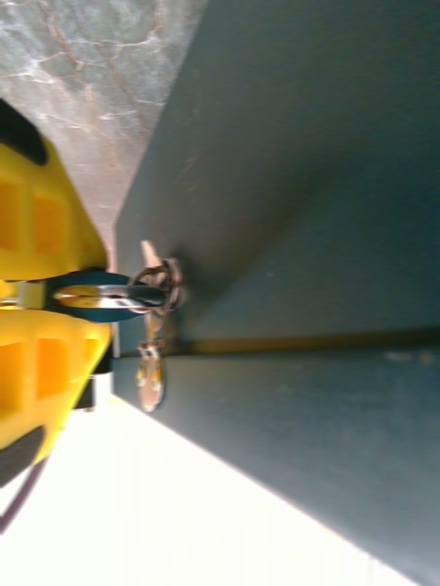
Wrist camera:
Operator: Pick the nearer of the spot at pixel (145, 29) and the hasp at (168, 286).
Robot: the hasp at (168, 286)
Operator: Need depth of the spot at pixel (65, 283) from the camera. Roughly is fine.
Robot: about 0.07 m
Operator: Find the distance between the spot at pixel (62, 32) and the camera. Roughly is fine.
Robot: about 0.12 m
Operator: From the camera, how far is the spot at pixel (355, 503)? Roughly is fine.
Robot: about 0.04 m
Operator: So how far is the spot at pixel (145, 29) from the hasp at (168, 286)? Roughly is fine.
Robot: about 0.08 m
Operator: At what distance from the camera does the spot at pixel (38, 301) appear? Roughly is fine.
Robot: about 0.07 m
